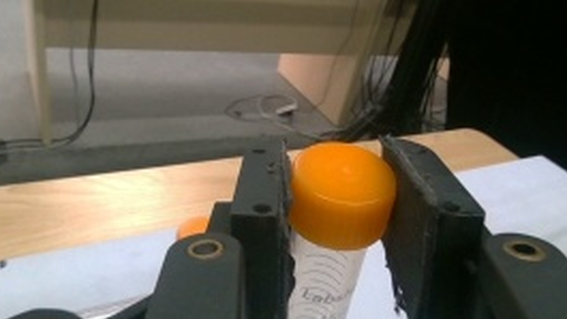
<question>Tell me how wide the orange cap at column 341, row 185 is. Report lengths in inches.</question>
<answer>0.8 inches</answer>
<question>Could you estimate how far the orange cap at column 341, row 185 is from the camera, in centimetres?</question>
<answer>8.8 centimetres</answer>
